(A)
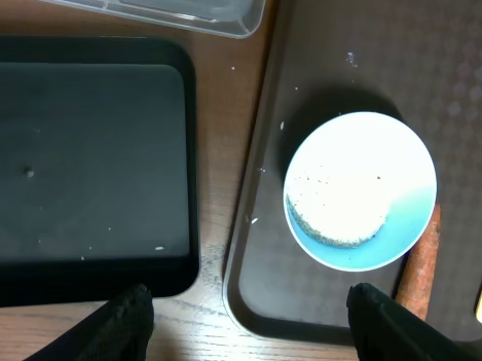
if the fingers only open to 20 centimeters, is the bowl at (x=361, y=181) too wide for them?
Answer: no
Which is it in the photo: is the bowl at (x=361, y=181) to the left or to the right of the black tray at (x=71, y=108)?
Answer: right
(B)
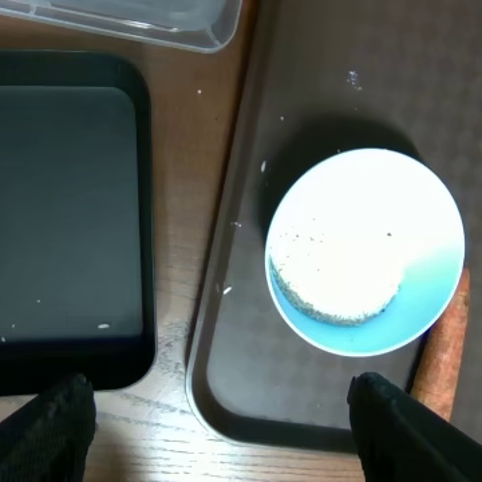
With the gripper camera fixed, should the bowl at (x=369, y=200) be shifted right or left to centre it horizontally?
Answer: left
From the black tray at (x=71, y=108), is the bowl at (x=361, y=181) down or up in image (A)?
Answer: down
